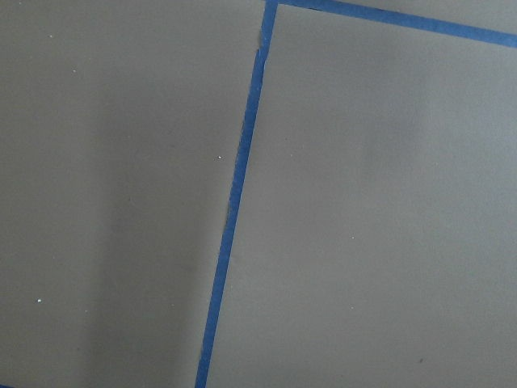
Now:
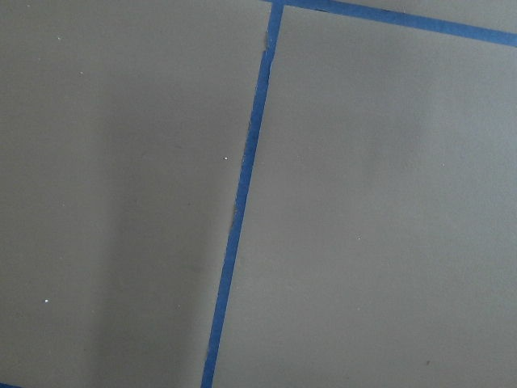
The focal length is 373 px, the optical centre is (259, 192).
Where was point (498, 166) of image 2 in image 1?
[491, 165]
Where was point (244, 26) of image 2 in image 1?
[238, 24]
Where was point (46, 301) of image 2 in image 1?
[39, 300]
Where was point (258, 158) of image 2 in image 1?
[252, 157]
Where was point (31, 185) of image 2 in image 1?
[24, 184]
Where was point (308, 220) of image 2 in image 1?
[302, 219]
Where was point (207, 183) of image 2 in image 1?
[200, 182]
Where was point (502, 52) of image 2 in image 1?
[495, 52]
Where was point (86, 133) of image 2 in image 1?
[79, 132]
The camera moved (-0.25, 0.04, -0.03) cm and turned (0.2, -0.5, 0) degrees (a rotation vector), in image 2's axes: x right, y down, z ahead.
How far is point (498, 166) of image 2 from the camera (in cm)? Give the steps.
Match in image 1: (491, 165)
Lens distortion: small
Without the rotation = (491, 165) rotated by (-0.2, 0.5, 0) degrees = (495, 166)
Parallax in x = 495 - 498 = -3 px, too small to triangulate
Estimated depth ~ 31.9 cm
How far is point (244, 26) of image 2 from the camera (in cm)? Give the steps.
Match in image 1: (238, 24)
Lens distortion: small
Without the rotation = (238, 24) rotated by (-0.2, 0.5, 0) degrees = (241, 26)
Parallax in x = 241 - 244 = -3 px, too small to triangulate
Estimated depth ~ 31.5 cm
